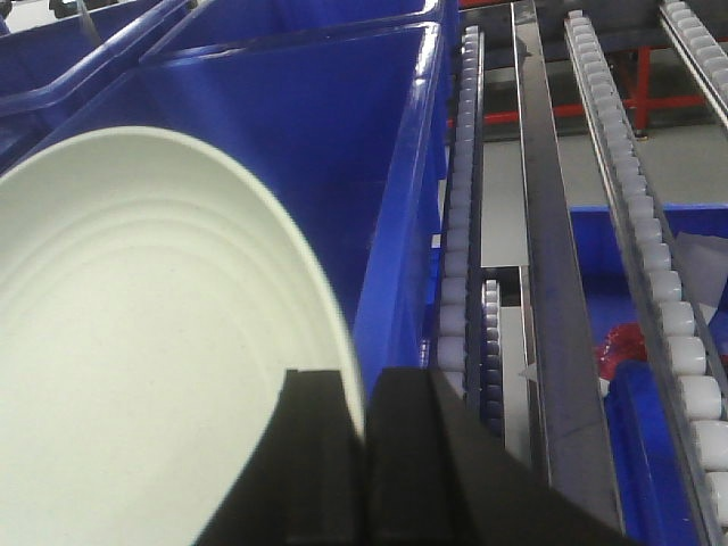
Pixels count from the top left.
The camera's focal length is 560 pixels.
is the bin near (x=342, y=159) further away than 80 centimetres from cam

no

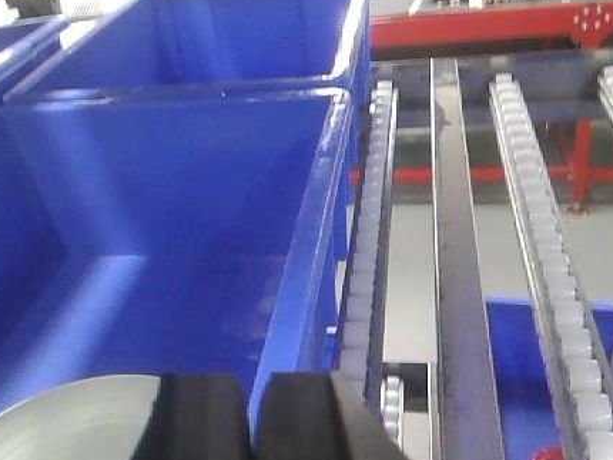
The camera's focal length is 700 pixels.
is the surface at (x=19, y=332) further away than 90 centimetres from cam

no

